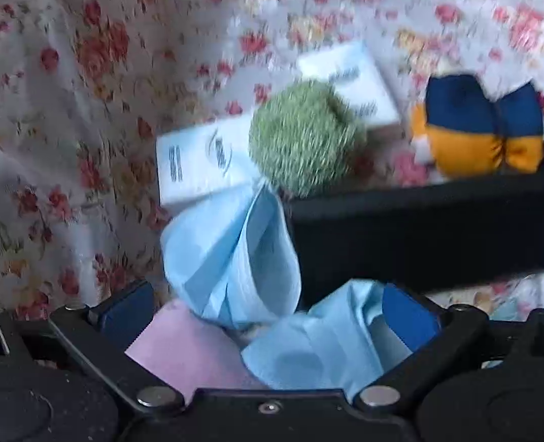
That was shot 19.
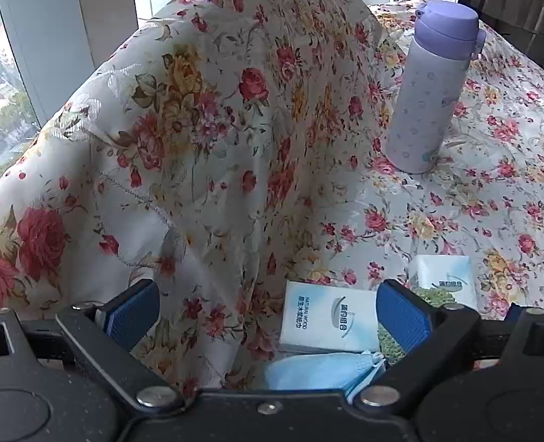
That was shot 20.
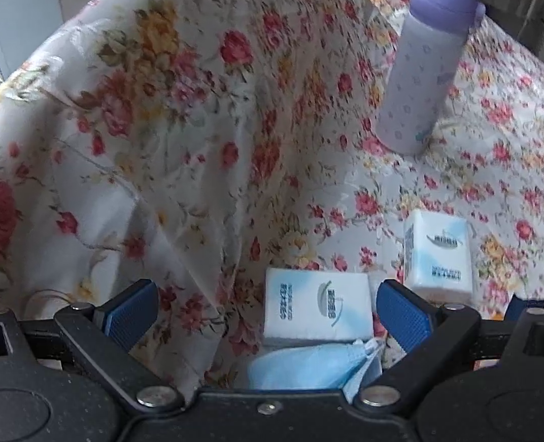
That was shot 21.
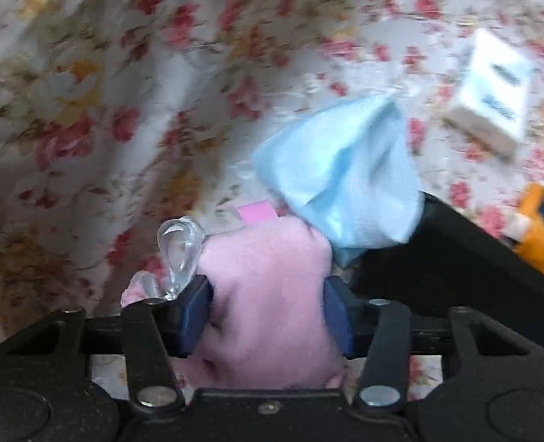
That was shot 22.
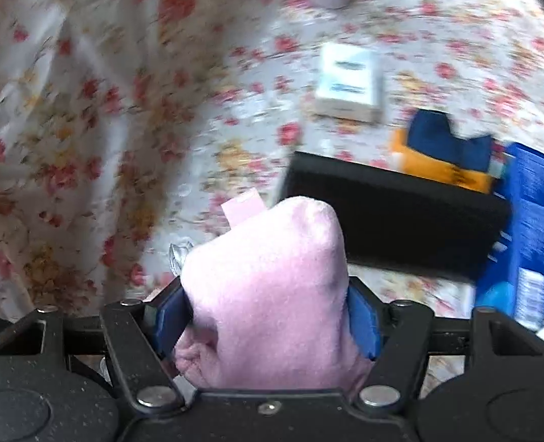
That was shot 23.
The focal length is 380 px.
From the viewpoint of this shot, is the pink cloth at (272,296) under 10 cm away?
No.
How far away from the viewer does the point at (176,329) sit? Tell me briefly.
10.9 cm or so.
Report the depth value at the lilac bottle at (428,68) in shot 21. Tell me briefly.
Looks like 28.8 cm.
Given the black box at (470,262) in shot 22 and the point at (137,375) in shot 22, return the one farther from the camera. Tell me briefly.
The black box at (470,262) in shot 22, by depth.
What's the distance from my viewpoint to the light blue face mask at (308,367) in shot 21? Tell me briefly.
I'd estimate 20.8 cm.
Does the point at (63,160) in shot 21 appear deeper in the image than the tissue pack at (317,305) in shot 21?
No.
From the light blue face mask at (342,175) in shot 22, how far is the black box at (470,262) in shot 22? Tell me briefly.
6.9 cm
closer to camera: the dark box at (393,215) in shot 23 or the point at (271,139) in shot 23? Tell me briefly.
It's the dark box at (393,215) in shot 23.
